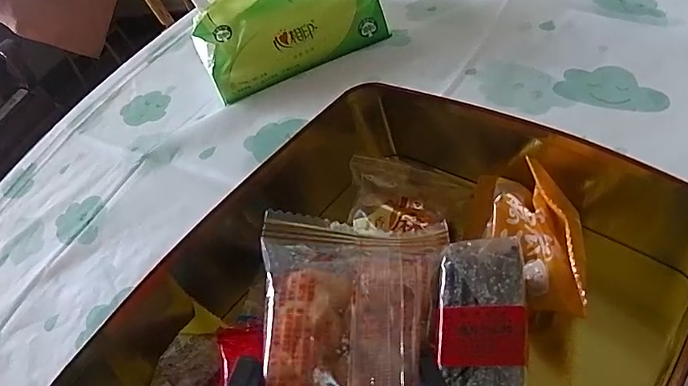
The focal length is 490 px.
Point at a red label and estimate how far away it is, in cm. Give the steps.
Location: (484, 335)
Endpoints: (481, 305), (482, 365)
Size in the image = sqrt((482 - 481)**2 + (365 - 305)**2) = 60 px
Actual size ~ 1.8 cm
Depth = focal length * actual size / size in the image = 490 * 1.8 / 60 = 14.7 cm
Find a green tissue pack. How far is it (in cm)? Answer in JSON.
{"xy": [288, 17], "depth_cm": 31.8}
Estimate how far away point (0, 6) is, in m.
1.502
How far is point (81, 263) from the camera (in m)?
0.293
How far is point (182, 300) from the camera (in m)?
0.201
